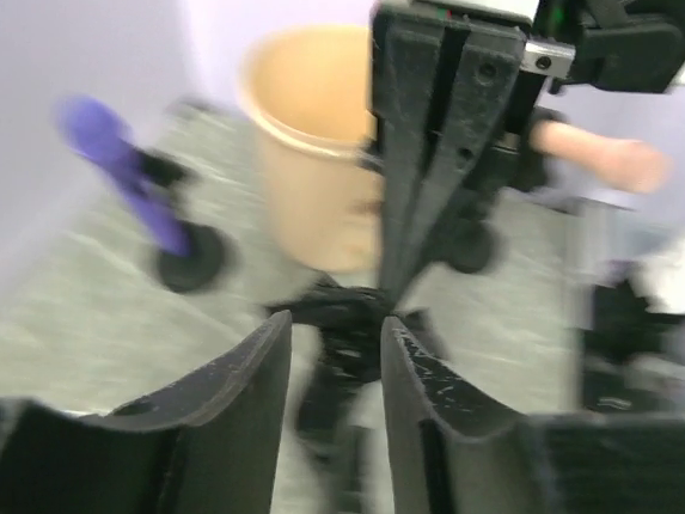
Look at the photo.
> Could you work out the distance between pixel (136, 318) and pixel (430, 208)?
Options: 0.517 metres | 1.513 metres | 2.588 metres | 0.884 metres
0.517 metres
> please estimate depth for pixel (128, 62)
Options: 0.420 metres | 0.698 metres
0.698 metres
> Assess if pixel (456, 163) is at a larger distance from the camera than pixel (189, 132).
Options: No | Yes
No
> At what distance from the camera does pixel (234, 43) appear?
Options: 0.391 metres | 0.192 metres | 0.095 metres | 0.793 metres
0.793 metres
